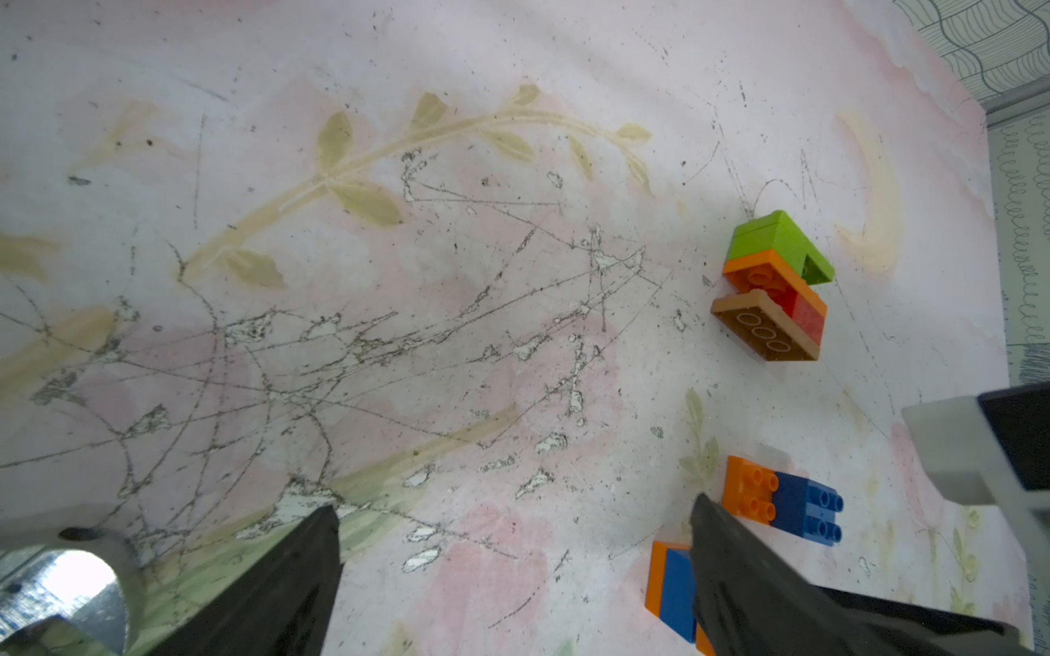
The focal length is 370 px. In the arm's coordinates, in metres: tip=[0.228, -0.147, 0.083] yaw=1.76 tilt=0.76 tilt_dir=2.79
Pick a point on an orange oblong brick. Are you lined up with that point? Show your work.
Orange oblong brick: pixel (752, 481)
Going straight down, the gripper lands at: (445, 471)
Gap right in the picture ≈ 0.184 m
Gap up in the picture ≈ -0.020 m
Picture right, in the arm's axes = (cos(yaw), sin(yaw)) = (cos(1.76), sin(1.76)) = (-0.188, 0.982)
Picture up, in the arm's axes = (-sin(yaw), cos(yaw)) = (-0.982, -0.188)
Move = gap right × picture right + gap up × picture up = 0.184 × (-0.188, 0.982) + (-0.020) × (-0.982, -0.188) = (-0.015, 0.184) m
Goal = tip + move = (0.228, -0.147) + (-0.015, 0.184) = (0.213, 0.037) m
Length of the move = √((-0.015)² + 0.184²) = 0.185 m
Lined up (within 0.02 m)? 0.185 ≥ 0.02, so no
